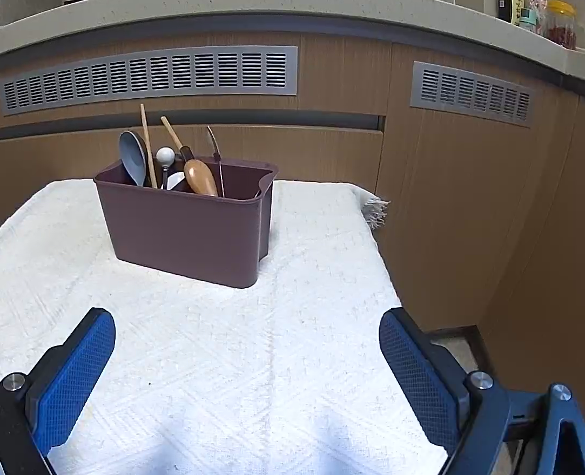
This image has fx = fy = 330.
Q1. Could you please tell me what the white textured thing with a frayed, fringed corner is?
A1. A tablecloth

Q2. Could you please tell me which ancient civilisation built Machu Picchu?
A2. Machu Picchu was built by the Inca civilisation.

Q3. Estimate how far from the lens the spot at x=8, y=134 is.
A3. 48.1 cm.

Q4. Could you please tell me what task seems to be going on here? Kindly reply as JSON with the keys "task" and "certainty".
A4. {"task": "possibly picking up or sorting kitchen utensils", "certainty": "low"}

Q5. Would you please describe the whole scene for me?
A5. A dark purple-brown container of kitchen utensils stands on a table covered with a white cloth. Behind it are brown wood-look panels with grey slotted vents, beneath a pale counter that has a few jars and bottles at its right end. Two black and blue gripper fingers reach in from the lower left and right.

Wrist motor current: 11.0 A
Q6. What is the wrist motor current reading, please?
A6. 11.0 A

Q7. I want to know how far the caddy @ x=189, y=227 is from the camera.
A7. 30.6 cm.

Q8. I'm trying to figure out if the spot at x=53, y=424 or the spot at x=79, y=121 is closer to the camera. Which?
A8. The spot at x=53, y=424.

